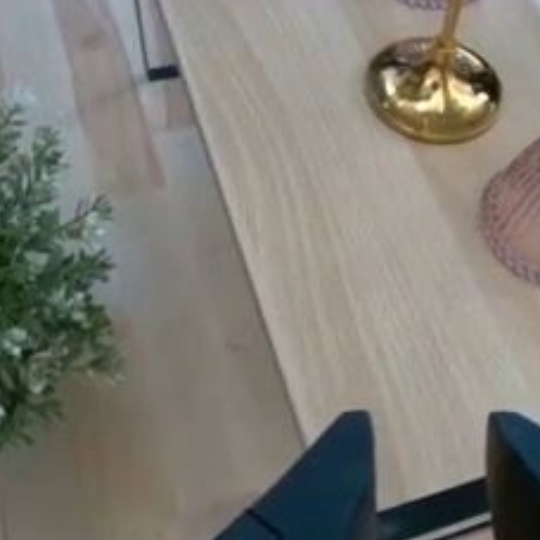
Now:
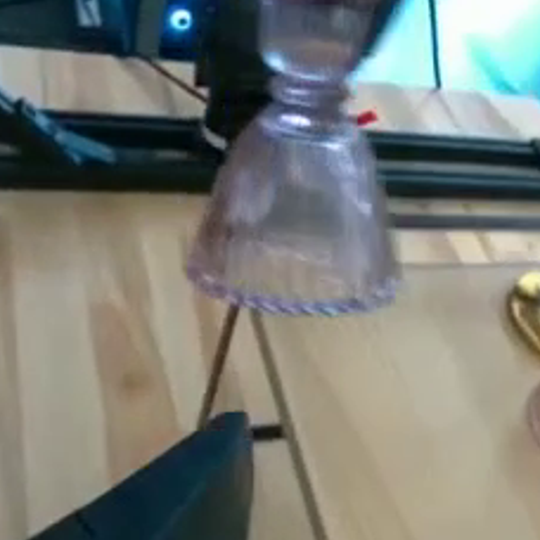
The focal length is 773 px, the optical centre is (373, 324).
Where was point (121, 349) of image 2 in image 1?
[79, 16]
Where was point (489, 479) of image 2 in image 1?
[320, 4]
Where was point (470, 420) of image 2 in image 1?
out of view
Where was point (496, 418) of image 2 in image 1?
out of view
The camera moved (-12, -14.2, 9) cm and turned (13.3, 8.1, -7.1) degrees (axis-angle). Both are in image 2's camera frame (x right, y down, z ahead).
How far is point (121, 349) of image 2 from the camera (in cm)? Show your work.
Match in image 1: (79, 16)
Lens distortion: small
Corrected for the turn = (79, 16) rotated by (-13.3, -8.1, 7.1) degrees = (2, 158)
Disparity in y = 158 - 349 = -191 px
Pixels from centre = 158 - 324 = -166 px
Depth = (focal length * move down - pixels from centre * move ahead) / disparity = (773 * (-14.2) - (-166) * 9) / (-191) = (-10976.6 - (-1494)) / (-191) = -9482.6 / (-191) = 49.6 cm
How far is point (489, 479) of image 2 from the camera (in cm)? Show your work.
Match in image 1: (320, 4)
Lens distortion: small
Corrected for the turn = (320, 4) rotated by (-13.3, -8.1, 7.1) degrees = (243, 185)
Disparity in y = 185 - 479 = -294 px
Pixels from centre = 185 - 324 = -139 px
Depth = (focal length * move down - pixels from centre * move ahead) / disparity = (773 * (-14.2) - (-139) * 9) / (-294) = (-10976.6 - (-1251)) / (-294) = -9725.6 / (-294) = 33.1 cm
